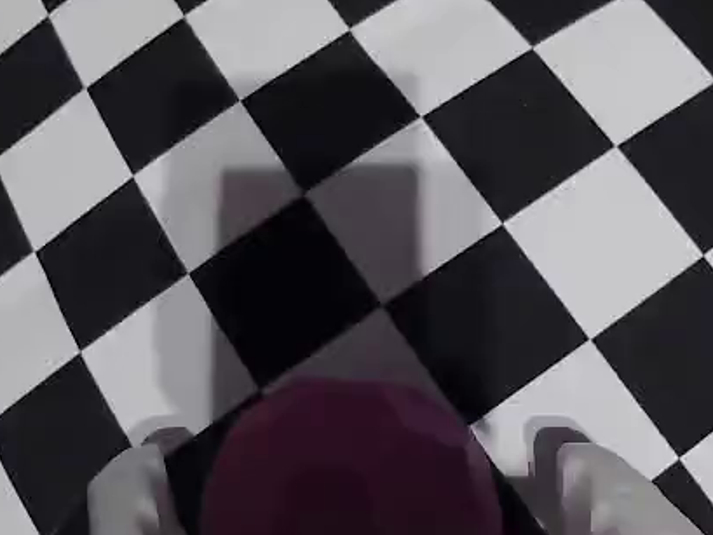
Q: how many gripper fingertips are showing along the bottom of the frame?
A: Two gripper fingertips are showing.
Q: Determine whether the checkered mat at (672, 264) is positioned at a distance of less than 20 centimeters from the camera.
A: yep
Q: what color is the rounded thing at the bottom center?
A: It's a dark maroon or purplish red.
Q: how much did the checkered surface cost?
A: I can't tell what it cost from a photo.
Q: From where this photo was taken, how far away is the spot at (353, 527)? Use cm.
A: around 9.4 centimeters
